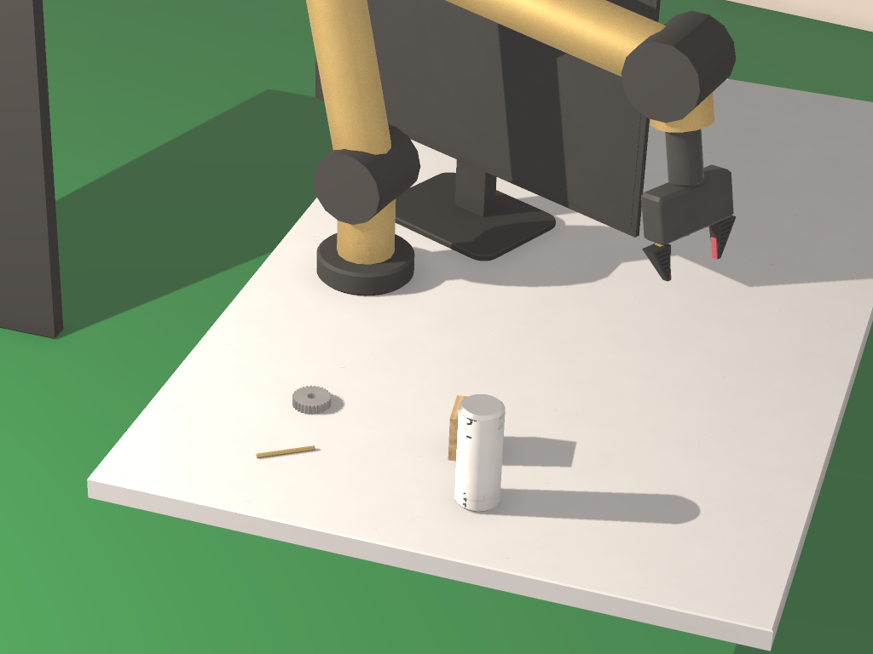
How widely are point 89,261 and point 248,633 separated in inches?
46.97

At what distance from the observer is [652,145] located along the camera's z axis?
341.4cm

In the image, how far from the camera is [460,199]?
319.3 cm

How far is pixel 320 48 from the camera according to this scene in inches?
112.82

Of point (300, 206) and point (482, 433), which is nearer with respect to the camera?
point (482, 433)

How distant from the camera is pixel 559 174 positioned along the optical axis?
3.025 metres

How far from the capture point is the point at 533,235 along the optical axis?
10.292 ft

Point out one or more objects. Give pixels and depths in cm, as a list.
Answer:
- can (479, 452): 252.7 cm
- gear (311, 399): 274.6 cm

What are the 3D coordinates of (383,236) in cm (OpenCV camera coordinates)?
(-7.2, -12.2, 298.2)

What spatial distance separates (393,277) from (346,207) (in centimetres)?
12.0

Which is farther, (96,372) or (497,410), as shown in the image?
(96,372)

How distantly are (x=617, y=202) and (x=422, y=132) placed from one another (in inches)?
13.99

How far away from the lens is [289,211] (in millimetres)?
4513

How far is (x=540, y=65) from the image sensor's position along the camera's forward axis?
9.757 feet

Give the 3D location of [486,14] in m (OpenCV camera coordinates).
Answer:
(0.061, -0.385, 2.728)

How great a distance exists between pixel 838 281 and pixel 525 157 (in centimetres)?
46.5

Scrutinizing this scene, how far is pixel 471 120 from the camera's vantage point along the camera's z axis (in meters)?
3.104
